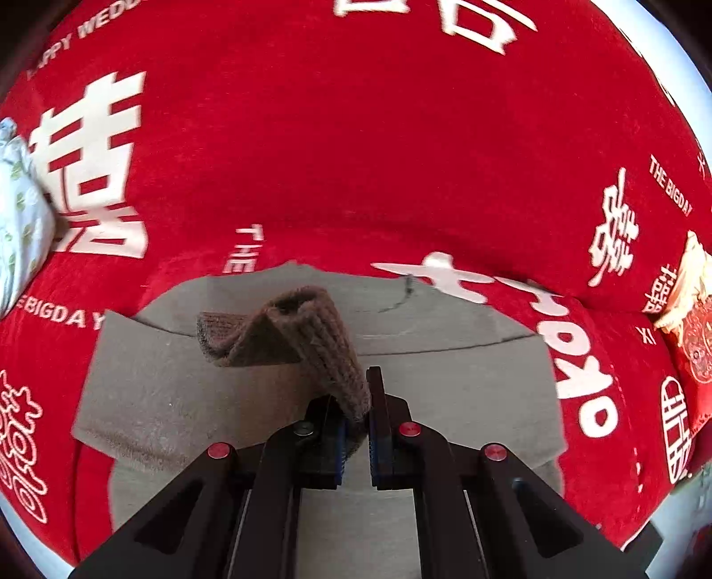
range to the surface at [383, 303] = 29.2 centimetres
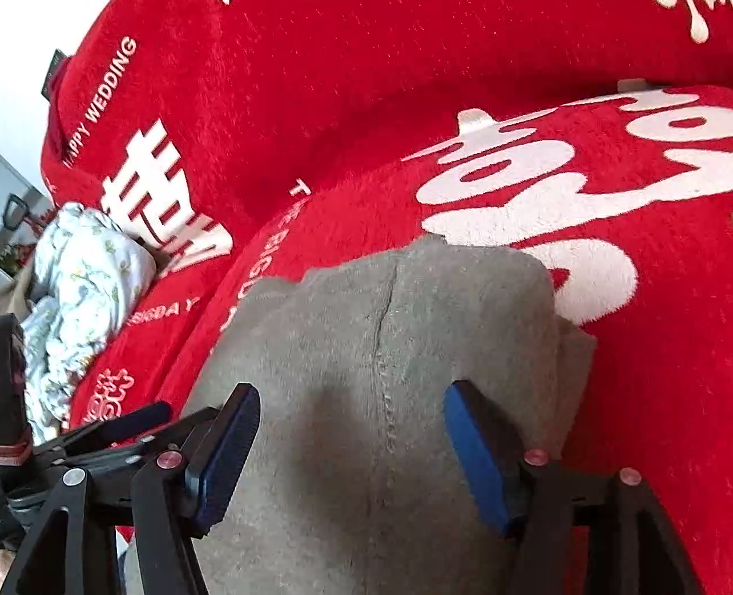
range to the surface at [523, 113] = 31.1 centimetres
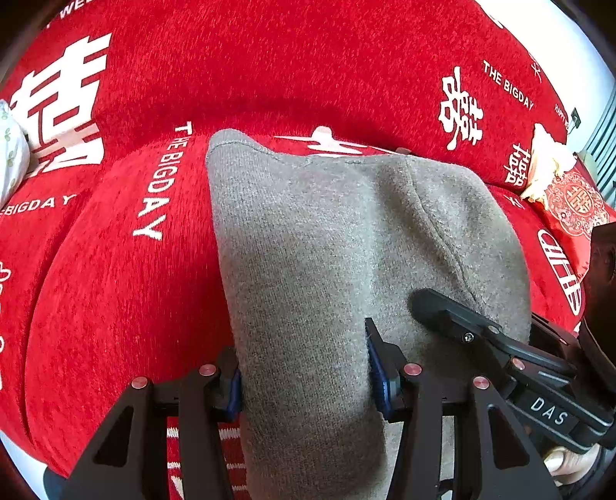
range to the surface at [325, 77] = 29.2 centimetres
